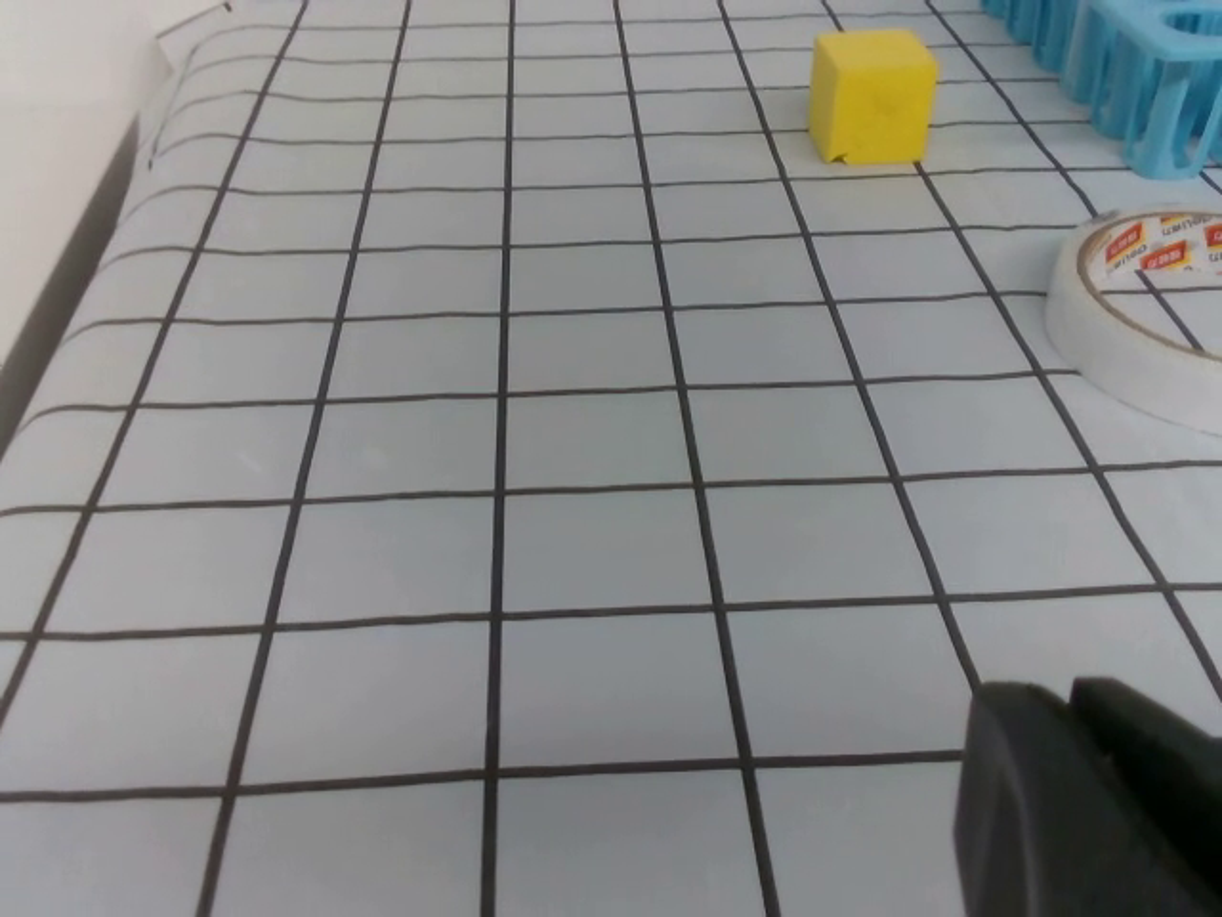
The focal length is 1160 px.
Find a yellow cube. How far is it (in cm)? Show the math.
Location: (871, 77)
Edge pixels: (810, 96), (932, 96)
Size in pixels = 932 - 810 = 122 px
Actual size ≈ 4.5 cm
Distance from the camera = focal length × actual size / size in pixels = 1160 × 4.5 / 122 = 42.8 cm
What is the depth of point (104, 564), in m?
0.27
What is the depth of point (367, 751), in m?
0.23
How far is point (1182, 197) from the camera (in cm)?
41.1
